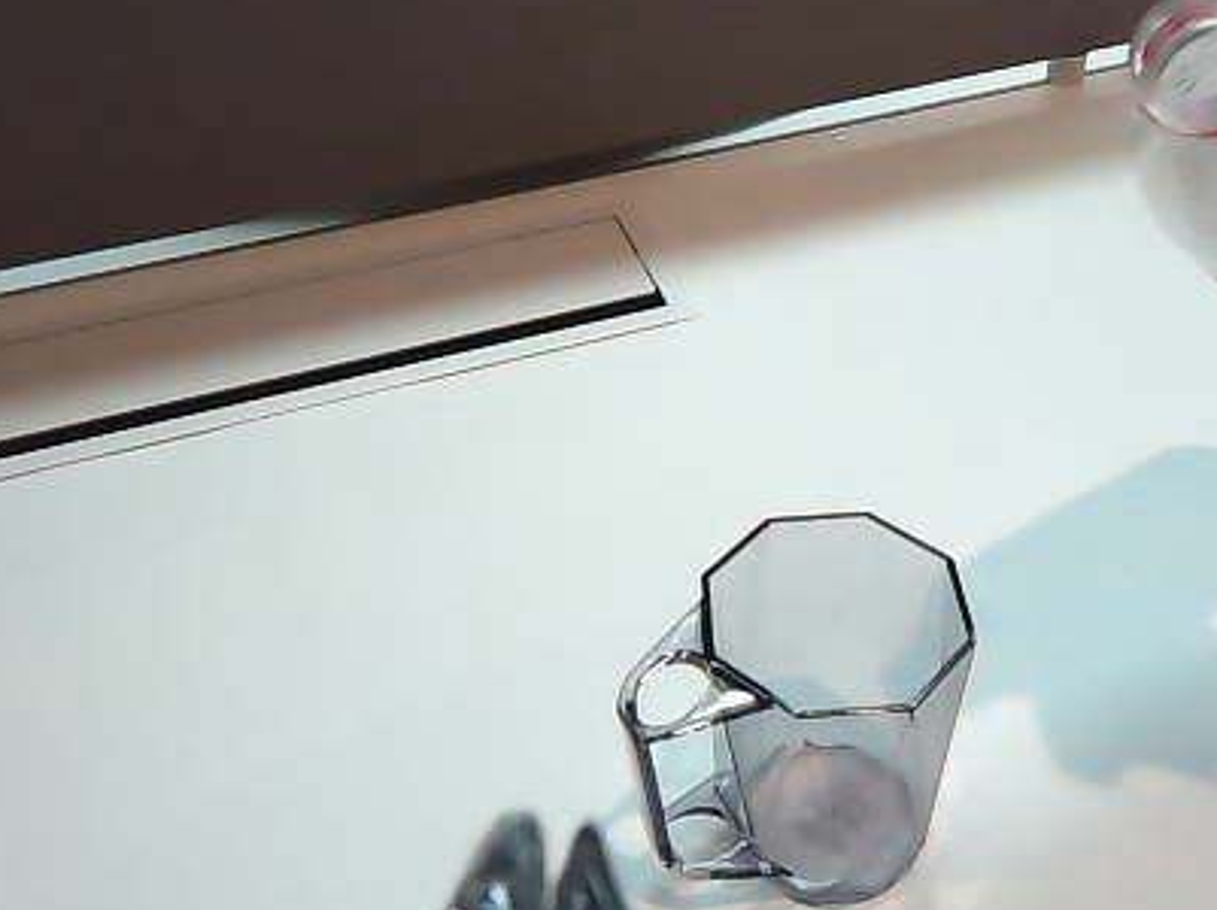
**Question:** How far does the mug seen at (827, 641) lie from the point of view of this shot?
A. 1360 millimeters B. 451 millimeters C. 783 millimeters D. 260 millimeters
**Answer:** B

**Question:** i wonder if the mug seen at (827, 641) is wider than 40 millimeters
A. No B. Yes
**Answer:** B

